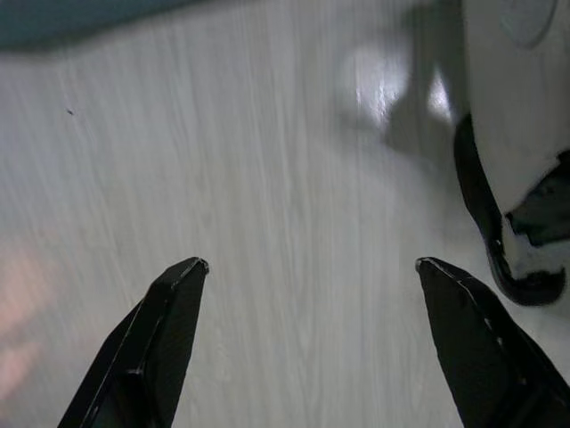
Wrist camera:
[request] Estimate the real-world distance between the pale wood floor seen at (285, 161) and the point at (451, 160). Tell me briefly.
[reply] Roughly 19.1 cm in a straight line.
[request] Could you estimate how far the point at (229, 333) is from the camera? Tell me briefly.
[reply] It's 55.4 cm away.
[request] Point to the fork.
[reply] There isn't a fork in this view.
